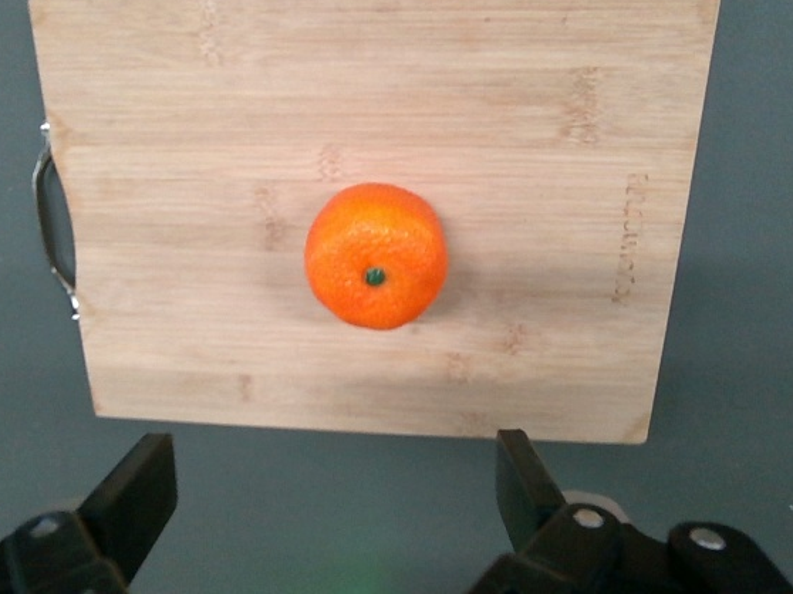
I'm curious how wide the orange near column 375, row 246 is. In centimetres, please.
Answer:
6.3 centimetres
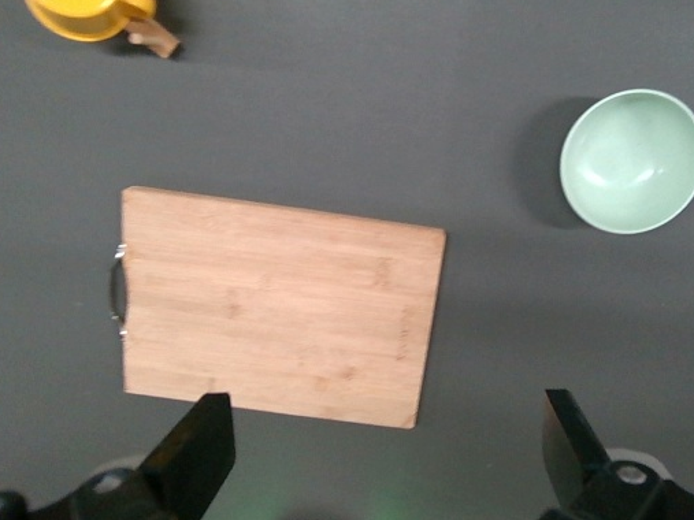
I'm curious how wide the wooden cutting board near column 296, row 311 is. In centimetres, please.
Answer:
32.6 centimetres
